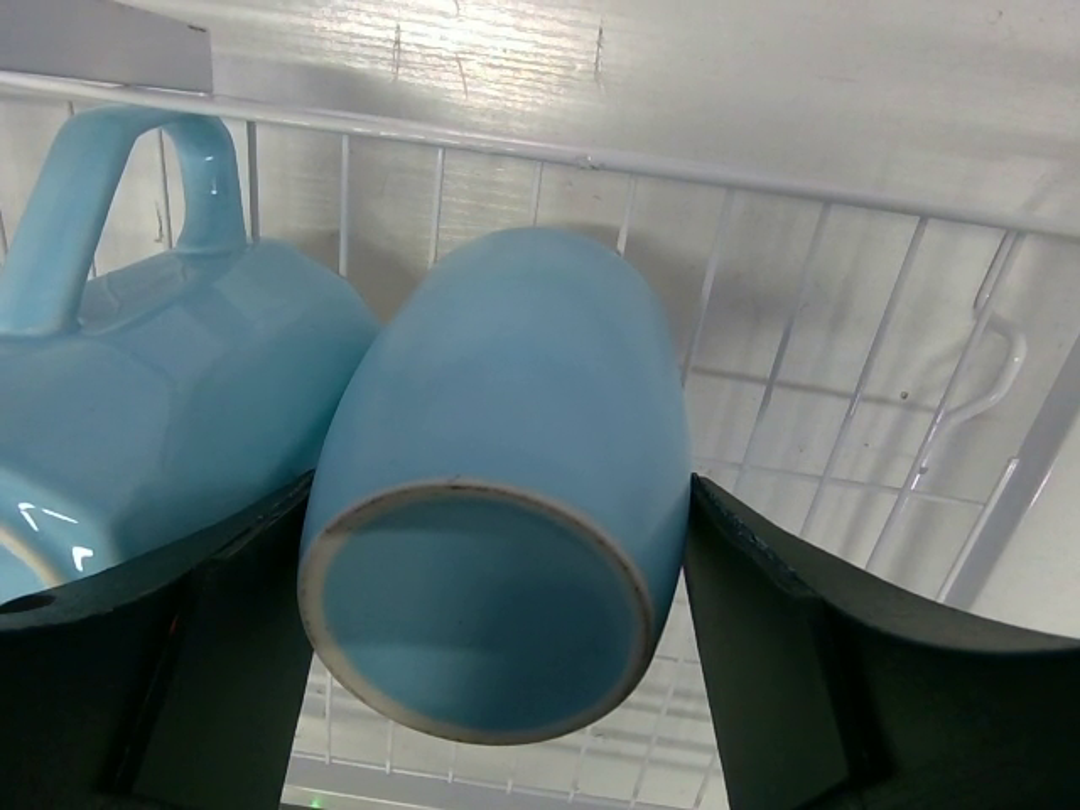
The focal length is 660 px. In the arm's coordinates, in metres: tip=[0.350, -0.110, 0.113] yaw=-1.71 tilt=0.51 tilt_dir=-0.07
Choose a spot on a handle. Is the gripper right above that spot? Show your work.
Handle: pixel (43, 279)
Where the gripper would land: (511, 487)
Offset right in the image ≈ -0.084 m
Offset up in the image ≈ 0.049 m
Image right, in the arm's axes = (cos(yaw), sin(yaw)) = (cos(-1.71), sin(-1.71)) = (-0.139, -0.990)
Image up, in the arm's axes = (-sin(yaw), cos(yaw)) = (0.990, -0.139)
Move = offset right * image right + offset up * image up = -0.084 * (-0.139, -0.990) + 0.049 * (0.990, -0.139) = (0.060, 0.076) m
Target = tip + move = (0.350, -0.110) + (0.060, 0.076) = (0.410, -0.034) m
Length of the move = sqrt(0.060^2 + 0.076^2) = 0.097 m
Lined up (within 0.02 m)? 0.097 >= 0.02, so no
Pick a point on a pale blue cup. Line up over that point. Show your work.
Pale blue cup: pixel (496, 523)
Where the gripper would land: (511, 487)
Offset right in the image ≈ 0.002 m
Offset up in the image ≈ 0.020 m (as if seen from straight overhead; perspective puts the point's pixel below the landing spot)
Image right, in the arm's axes = (cos(yaw), sin(yaw)) = (cos(-1.71), sin(-1.71)) = (-0.139, -0.990)
Image up, in the arm's axes = (-sin(yaw), cos(yaw)) = (0.990, -0.139)
Move = offset right * image right + offset up * image up = 0.002 * (-0.139, -0.990) + 0.020 * (0.990, -0.139) = (0.020, -0.005) m
Target = tip + move = (0.350, -0.110) + (0.020, -0.005) = (0.370, -0.115) m
Length of the move = sqrt(0.020^2 + (-0.005)^2) = 0.021 m
Lined up already (within 0.02 m)? 0.021 >= 0.02, so no
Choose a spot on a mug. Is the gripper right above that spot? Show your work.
Mug: pixel (174, 383)
Where the gripper would land: (511, 487)
Offset right in the image ≈ -0.064 m
Offset up in the image ≈ 0.029 m
Image right, in the arm's axes = (cos(yaw), sin(yaw)) = (cos(-1.71), sin(-1.71)) = (-0.139, -0.990)
Image up, in the arm's axes = (-sin(yaw), cos(yaw)) = (0.990, -0.139)
Move = offset right * image right + offset up * image up = -0.064 * (-0.139, -0.990) + 0.029 * (0.990, -0.139) = (0.038, 0.059) m
Target = tip + move = (0.350, -0.110) + (0.038, 0.059) = (0.388, -0.051) m
Length of the move = sqrt(0.038^2 + 0.059^2) = 0.070 m
Lined up (within 0.02 m)? 0.070 >= 0.02, so no
